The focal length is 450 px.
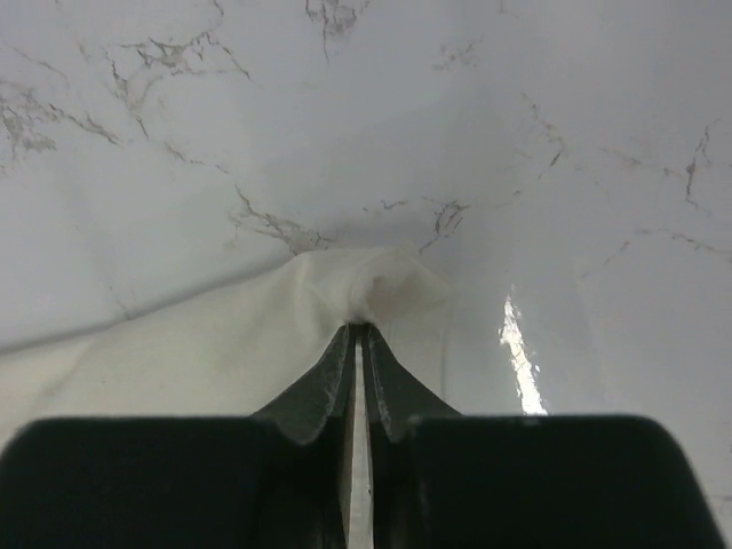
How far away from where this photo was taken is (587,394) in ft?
0.496

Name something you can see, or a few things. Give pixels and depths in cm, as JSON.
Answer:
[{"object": "cream t-shirt", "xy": [206, 355], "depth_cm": 17.5}, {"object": "table", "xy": [172, 114], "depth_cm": 16.3}]

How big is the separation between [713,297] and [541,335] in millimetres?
52

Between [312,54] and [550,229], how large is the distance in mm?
98

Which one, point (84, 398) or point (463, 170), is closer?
point (463, 170)

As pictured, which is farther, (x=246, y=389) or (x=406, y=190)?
(x=246, y=389)

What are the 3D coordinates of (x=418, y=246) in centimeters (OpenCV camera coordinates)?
(1.9, -1.0, 15.4)

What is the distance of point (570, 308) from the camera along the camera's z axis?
0.482ft

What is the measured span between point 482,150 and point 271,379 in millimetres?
112

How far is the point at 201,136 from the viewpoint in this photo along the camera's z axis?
0.532ft

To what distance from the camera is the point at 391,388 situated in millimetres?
93

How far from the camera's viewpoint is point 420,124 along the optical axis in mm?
146

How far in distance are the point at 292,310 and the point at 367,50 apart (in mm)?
92

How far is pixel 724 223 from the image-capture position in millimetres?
133

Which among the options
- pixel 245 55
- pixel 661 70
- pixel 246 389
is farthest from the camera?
pixel 246 389

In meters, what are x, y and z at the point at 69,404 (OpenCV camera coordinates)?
(-0.130, 0.057, 0.195)

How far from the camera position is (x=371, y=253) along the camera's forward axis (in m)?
0.154

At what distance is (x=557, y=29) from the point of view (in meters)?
0.133
